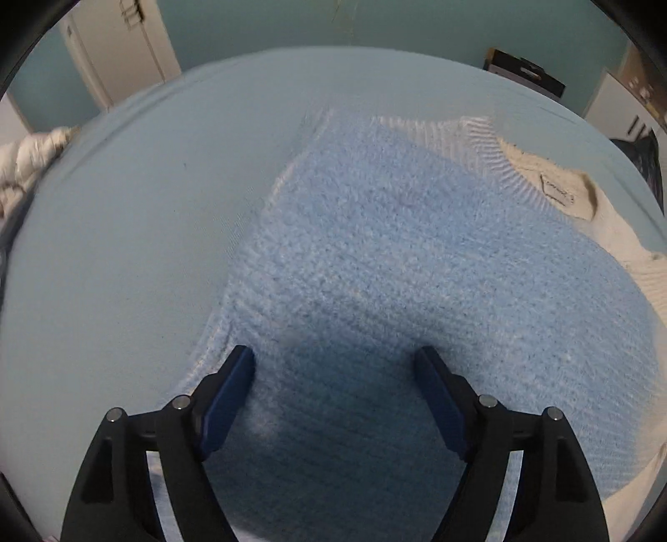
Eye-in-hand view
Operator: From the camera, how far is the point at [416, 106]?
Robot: Maybe 13.7 centimeters.
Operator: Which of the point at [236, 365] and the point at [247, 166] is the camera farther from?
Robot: The point at [247, 166] is deeper.
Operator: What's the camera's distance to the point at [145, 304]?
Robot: It's roughly 10.5 centimeters from the lens.
